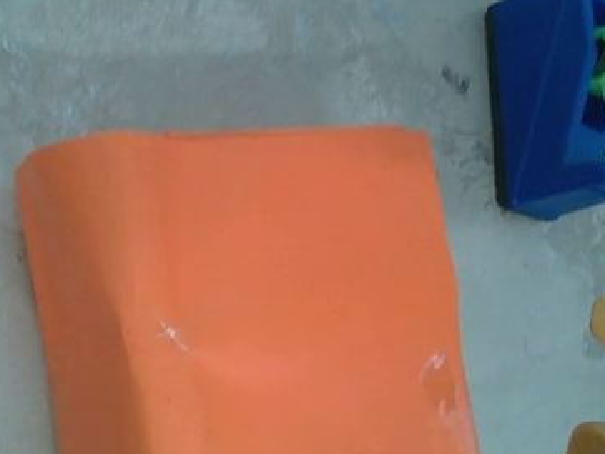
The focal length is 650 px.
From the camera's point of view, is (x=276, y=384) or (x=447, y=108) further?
(x=447, y=108)

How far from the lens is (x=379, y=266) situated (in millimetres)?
244

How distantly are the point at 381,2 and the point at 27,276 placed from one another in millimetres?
275

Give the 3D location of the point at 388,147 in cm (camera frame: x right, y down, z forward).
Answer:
(3.3, -3.1, 25.8)

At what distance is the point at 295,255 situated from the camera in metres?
0.22

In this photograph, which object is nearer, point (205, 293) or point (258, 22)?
point (205, 293)

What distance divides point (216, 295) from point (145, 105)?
114 millimetres

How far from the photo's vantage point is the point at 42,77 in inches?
9.51

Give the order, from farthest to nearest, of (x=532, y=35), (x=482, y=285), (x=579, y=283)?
(x=579, y=283), (x=532, y=35), (x=482, y=285)

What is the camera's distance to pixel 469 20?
1.526 ft

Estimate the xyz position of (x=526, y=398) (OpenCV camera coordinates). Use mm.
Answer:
(141, 109, 432)

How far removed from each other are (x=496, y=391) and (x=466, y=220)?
106 millimetres

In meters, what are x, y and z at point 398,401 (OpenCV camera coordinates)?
(0.034, 0.063, 0.239)

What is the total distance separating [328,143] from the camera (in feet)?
0.79

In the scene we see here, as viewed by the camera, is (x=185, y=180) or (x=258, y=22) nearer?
(x=185, y=180)

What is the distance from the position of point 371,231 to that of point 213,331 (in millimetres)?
79

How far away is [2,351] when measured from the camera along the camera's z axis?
0.706 ft

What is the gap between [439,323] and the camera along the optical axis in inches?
10.33

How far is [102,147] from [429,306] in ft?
0.47

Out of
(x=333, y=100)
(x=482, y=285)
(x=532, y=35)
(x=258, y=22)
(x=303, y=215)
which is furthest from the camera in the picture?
(x=532, y=35)

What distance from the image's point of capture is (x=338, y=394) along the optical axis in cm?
22.0

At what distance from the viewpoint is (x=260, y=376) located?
200mm

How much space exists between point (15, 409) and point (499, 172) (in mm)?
343
